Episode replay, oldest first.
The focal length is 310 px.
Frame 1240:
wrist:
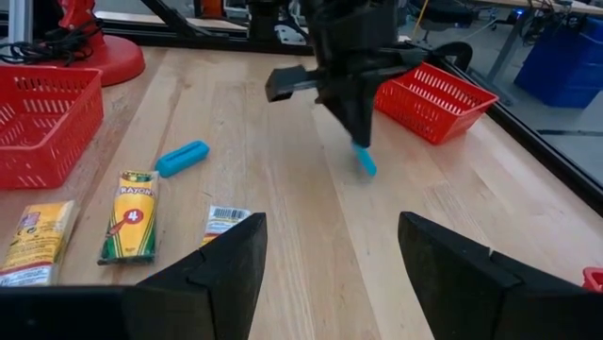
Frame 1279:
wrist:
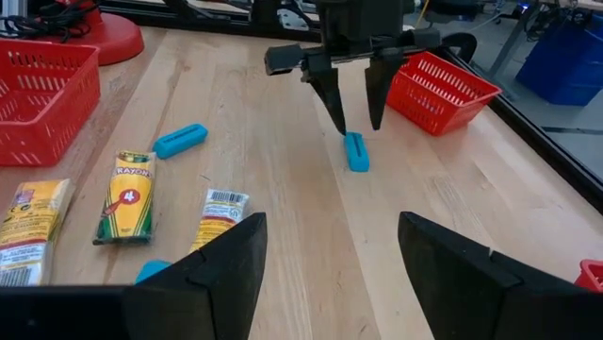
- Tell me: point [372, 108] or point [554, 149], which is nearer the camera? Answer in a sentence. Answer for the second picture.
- Point [372, 108] and point [554, 149] differ in depth, and the closer of them is point [372, 108].
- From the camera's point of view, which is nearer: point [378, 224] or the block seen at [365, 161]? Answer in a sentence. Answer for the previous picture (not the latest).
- Looking at point [378, 224] and the block seen at [365, 161], the camera sits closer to point [378, 224].
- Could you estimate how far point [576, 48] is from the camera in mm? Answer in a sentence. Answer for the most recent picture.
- Relative to the camera, point [576, 48] sits at a depth of 2435 millimetres.
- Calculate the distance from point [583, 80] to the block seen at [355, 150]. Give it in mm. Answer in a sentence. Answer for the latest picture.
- The actual distance between point [583, 80] and the block seen at [355, 150] is close to 3221 millimetres.
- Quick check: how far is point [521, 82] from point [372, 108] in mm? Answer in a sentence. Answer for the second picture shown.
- The real-world distance between point [521, 82] and point [372, 108] is approximately 3360 millimetres.
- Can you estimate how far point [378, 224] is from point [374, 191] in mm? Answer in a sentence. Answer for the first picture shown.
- Point [378, 224] lies at a distance from point [374, 191] of about 46 millimetres.
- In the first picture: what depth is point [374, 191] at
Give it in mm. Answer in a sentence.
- From where the picture was taken, point [374, 191] is about 332 millimetres away.
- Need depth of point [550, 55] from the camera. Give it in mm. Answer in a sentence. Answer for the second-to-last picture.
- The camera's distance to point [550, 55] comes out to 2620 millimetres.
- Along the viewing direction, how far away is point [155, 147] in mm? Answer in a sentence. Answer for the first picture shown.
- The image puts point [155, 147] at a depth of 345 millimetres.
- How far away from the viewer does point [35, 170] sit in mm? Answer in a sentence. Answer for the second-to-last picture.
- The distance from the camera to point [35, 170] is 263 millimetres.
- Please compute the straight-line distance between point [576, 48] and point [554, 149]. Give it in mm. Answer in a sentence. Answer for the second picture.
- The distance of point [576, 48] from point [554, 149] is about 2923 millimetres.
